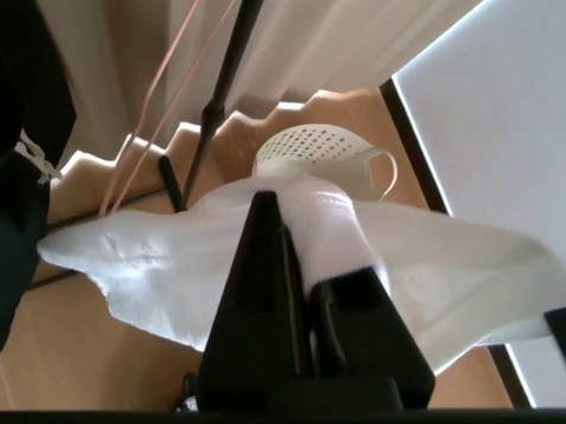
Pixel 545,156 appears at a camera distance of 121.5 centimetres.
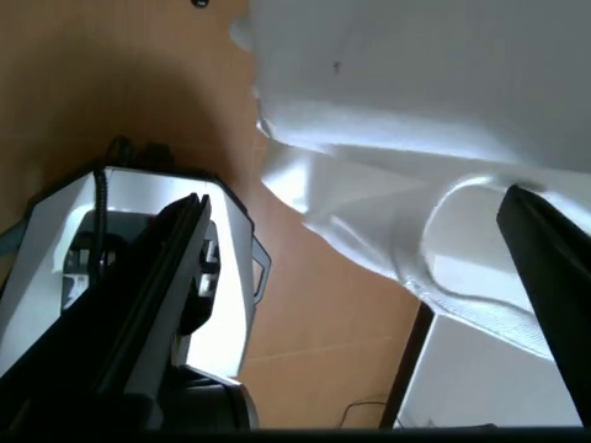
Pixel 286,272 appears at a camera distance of 141.9 centimetres.
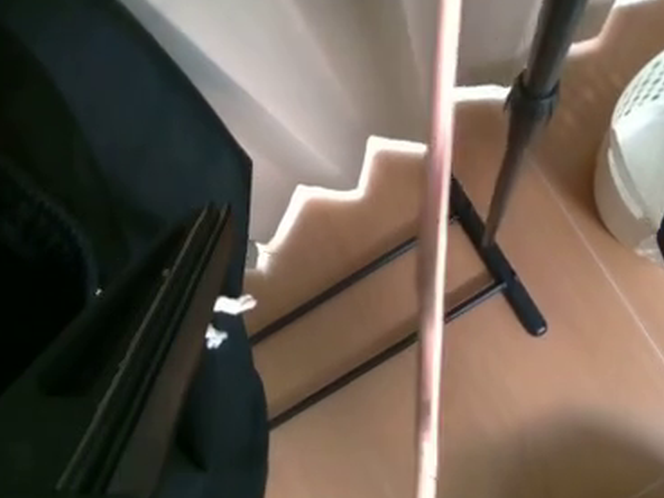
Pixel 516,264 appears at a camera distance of 115.4 centimetres.
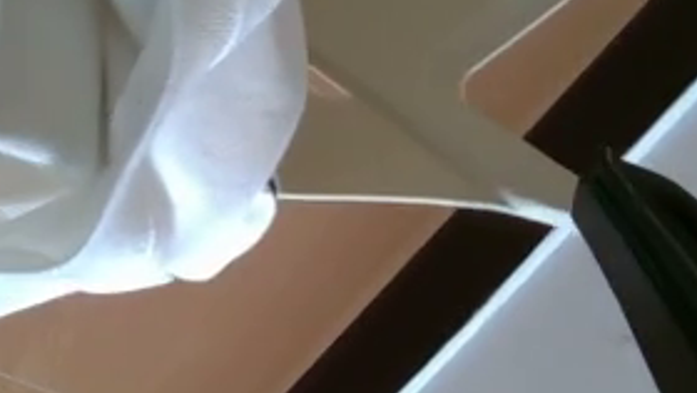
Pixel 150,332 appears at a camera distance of 67.3 centimetres.
